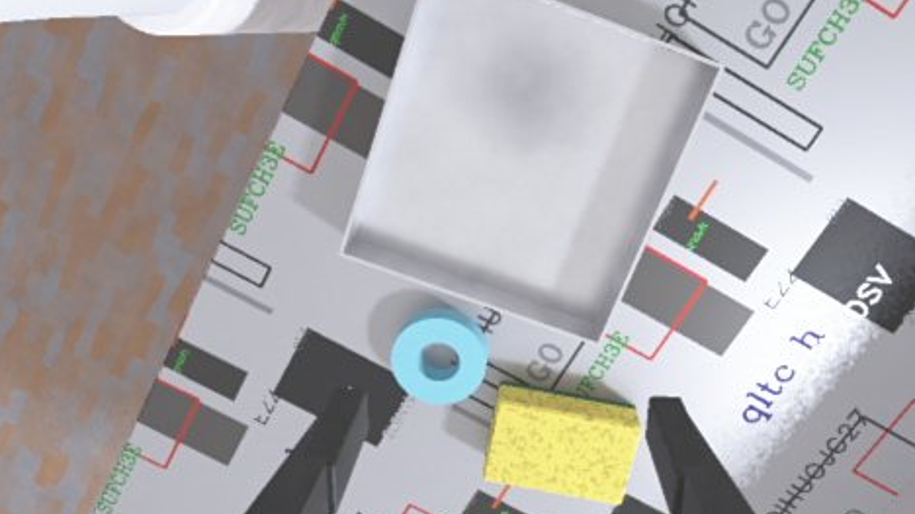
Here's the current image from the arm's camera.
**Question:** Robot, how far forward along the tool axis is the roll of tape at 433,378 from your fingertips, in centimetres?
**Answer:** 30.9

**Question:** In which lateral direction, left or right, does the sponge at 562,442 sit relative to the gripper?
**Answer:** right

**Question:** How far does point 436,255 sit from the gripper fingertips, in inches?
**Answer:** 13.0

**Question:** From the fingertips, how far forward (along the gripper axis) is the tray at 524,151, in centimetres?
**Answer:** 31.6

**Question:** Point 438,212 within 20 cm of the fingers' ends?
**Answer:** No

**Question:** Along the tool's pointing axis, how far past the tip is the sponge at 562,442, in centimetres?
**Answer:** 29.0

